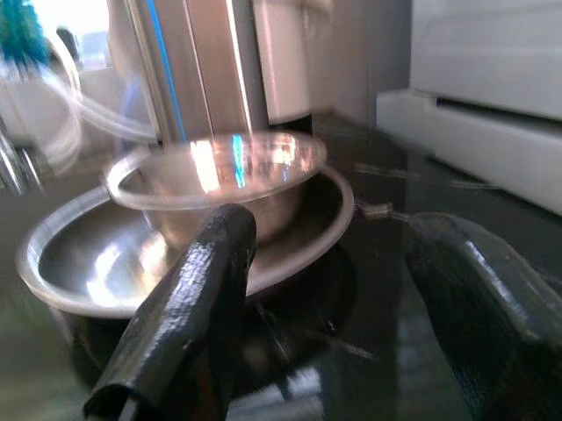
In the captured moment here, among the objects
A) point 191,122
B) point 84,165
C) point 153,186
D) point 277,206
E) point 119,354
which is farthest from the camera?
point 84,165

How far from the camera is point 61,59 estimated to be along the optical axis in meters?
0.469

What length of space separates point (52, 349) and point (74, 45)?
1.442ft

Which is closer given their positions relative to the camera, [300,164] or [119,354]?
[119,354]

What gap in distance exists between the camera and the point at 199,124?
1.030ft

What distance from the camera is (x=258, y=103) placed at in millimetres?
360

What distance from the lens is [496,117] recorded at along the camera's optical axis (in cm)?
30.6

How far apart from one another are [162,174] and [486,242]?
0.704ft

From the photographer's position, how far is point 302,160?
0.238m

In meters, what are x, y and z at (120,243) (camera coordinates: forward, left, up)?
(0.231, 0.107, -0.026)

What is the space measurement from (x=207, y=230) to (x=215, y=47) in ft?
0.881

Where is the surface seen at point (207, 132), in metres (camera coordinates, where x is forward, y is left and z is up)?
(0.317, 0.066, 0.067)

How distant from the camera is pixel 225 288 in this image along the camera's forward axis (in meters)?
0.065

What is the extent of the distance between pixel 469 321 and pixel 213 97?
0.291m

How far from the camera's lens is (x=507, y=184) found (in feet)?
0.927

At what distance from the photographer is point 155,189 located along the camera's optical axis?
0.236m

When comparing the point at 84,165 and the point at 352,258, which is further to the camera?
the point at 84,165

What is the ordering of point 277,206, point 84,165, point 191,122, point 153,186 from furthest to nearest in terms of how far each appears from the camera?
point 84,165 → point 191,122 → point 153,186 → point 277,206

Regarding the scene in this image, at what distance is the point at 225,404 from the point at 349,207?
133 millimetres

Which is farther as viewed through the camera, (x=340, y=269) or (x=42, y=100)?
(x=42, y=100)

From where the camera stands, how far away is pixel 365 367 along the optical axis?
13.6 cm

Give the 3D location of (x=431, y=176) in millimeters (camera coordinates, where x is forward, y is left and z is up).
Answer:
(318, -140, 26)
